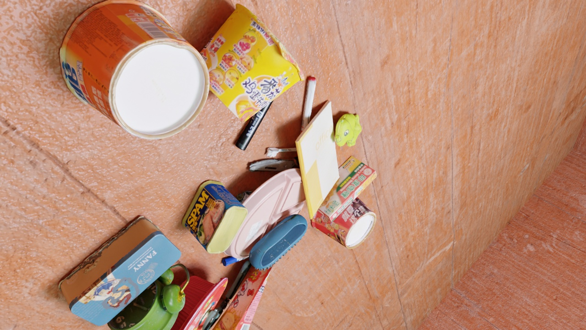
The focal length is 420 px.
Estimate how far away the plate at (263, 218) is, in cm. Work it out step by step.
Edges: (224, 252), (302, 184)
Actual size across the line of sight ≈ 20.8 cm
Size in pixels = sqrt((302 - 224)^2 + (252 - 184)^2) = 103 px
Depth = focal length * actual size / size in pixels = 420 * 20.8 / 103 = 84.8 cm
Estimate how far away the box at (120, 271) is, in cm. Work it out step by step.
Edges: (71, 312), (161, 231)
Actual size across the line of sight ≈ 19.2 cm
Size in pixels = sqrt((161 - 71)^2 + (312 - 231)^2) = 121 px
Depth = focal length * actual size / size in pixels = 420 * 19.2 / 121 = 66.6 cm
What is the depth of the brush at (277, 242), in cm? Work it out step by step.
Edges: (252, 265), (304, 217)
Actual size across the line of sight ≈ 14.3 cm
Size in pixels = sqrt((304 - 252)^2 + (265 - 217)^2) = 71 px
Depth = focal length * actual size / size in pixels = 420 * 14.3 / 71 = 84.6 cm
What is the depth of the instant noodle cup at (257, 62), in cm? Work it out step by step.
Edges: (215, 33), (275, 98)
Actual size across the line of sight ≈ 12.5 cm
Size in pixels = sqrt((275 - 215)^2 + (98 - 33)^2) = 88 px
Depth = focal length * actual size / size in pixels = 420 * 12.5 / 88 = 59.7 cm
